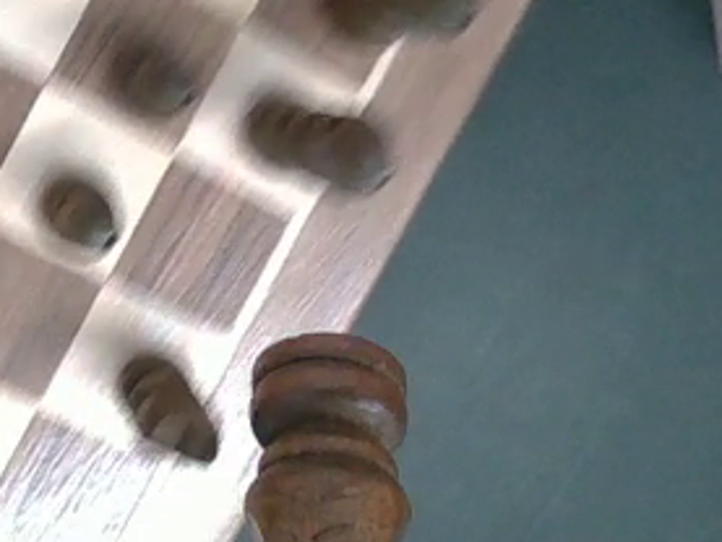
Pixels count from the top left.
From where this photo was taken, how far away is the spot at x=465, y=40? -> 0.232 meters
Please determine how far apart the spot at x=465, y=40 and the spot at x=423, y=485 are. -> 0.119 meters
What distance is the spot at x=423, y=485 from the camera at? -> 0.278 meters
